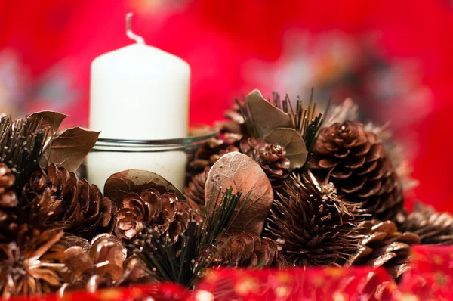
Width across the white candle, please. 2.3 inches
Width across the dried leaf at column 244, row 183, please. 1.4 inches
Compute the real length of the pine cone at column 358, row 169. 2.8 inches
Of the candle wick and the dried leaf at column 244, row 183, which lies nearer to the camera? The dried leaf
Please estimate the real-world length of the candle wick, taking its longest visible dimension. 0.8 inches
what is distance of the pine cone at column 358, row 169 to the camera 19.4 inches
